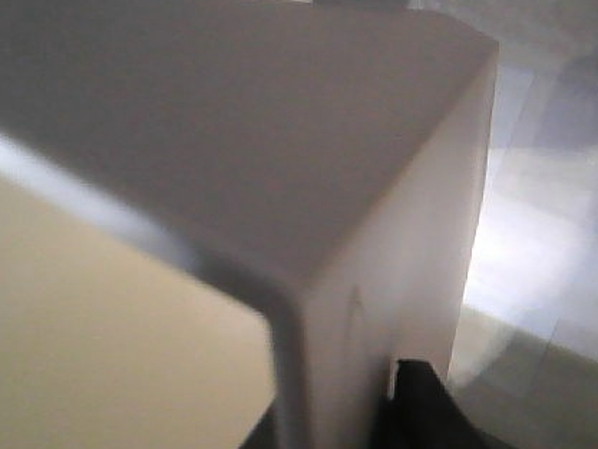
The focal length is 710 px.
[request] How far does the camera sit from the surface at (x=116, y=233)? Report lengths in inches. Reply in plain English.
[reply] Around 2.5 in.
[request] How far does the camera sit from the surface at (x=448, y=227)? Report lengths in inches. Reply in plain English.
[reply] Around 6.3 in.
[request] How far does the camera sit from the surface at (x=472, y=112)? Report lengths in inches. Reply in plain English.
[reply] Around 6.4 in.
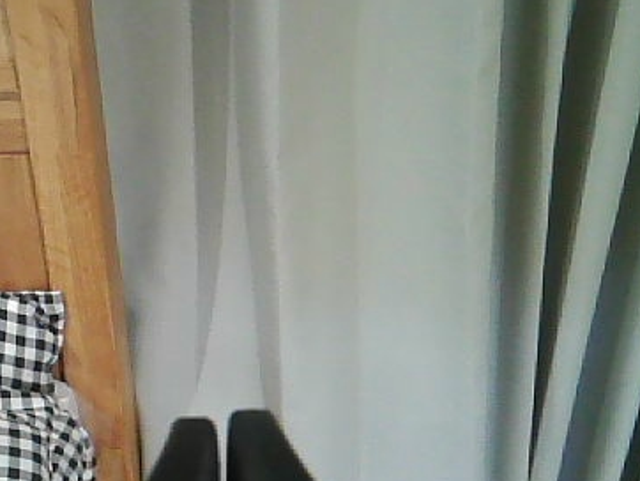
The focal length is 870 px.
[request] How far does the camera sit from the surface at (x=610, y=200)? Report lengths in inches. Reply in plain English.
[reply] Around 41.7 in.
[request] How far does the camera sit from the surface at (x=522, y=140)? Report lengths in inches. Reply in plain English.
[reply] Around 40.2 in.
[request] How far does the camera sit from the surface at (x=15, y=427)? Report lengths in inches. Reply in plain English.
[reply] Around 29.6 in.
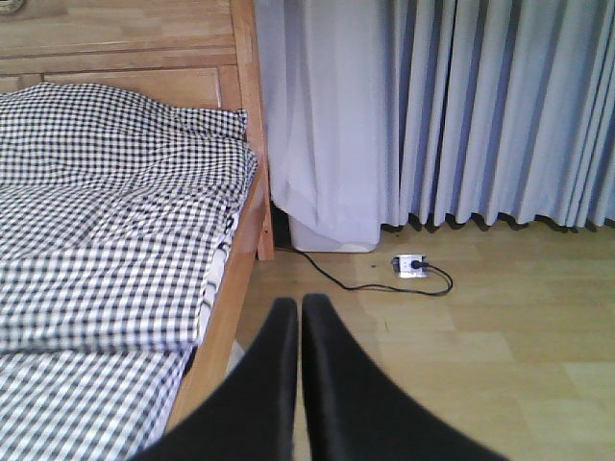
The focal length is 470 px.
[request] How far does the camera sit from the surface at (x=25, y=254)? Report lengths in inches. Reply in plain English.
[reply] Around 33.4 in.
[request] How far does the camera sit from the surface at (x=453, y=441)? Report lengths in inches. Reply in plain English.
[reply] Around 2.4 in.
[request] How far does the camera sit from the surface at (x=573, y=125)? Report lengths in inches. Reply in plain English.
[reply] Around 69.4 in.
